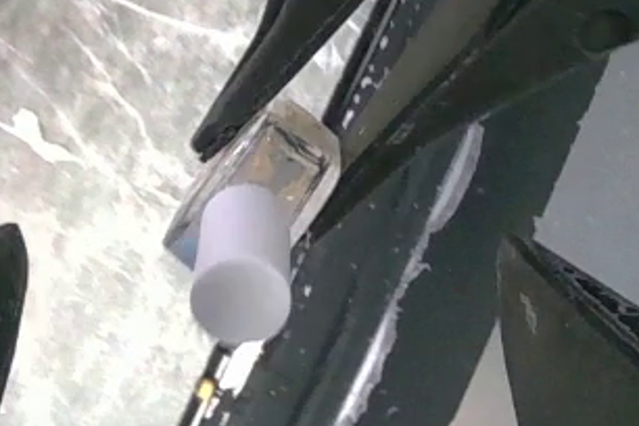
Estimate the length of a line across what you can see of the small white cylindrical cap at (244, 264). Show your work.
Real size ~ 1.4 cm
Endpoints: (197, 264), (289, 264)
Size in the image = 289 - 197 = 92 px
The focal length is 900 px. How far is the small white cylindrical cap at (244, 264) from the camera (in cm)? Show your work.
Distance = focal length * real size / size in the image = 900 * 1.4 / 92 = 13.7 cm
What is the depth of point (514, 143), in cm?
46.8
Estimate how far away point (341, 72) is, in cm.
45.8
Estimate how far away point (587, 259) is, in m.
0.474
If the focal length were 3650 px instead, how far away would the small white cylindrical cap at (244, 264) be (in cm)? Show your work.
Distance = focal length * real size / size in the image = 3650 * 1.4 / 92 = 55.5 cm
